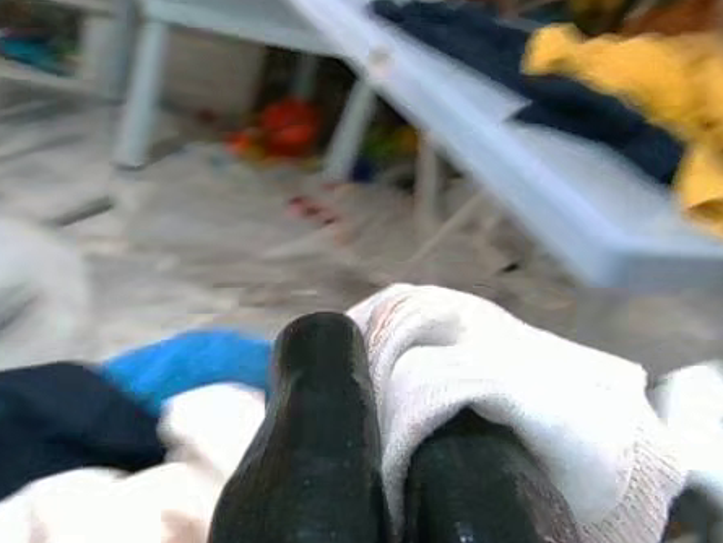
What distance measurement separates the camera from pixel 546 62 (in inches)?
31.66

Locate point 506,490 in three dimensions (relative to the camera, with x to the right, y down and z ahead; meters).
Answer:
(0.013, 0.019, 0.058)

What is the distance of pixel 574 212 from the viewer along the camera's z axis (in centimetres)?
60.0

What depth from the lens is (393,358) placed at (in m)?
0.081

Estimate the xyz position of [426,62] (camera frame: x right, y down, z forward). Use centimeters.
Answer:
(7.8, -25.2, 82.7)

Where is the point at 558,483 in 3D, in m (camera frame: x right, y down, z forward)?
(0.021, 0.023, 0.071)

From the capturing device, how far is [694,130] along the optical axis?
761 millimetres

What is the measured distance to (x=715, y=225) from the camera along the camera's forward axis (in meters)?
0.680

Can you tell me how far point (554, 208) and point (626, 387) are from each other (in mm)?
558

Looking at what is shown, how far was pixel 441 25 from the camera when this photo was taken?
35.53 inches

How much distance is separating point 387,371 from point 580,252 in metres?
0.550

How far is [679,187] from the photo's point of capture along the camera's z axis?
712mm

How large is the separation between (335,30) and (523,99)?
0.285m

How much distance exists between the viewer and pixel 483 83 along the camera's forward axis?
83.5cm

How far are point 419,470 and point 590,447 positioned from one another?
0.021 m

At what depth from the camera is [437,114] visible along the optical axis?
29.66 inches
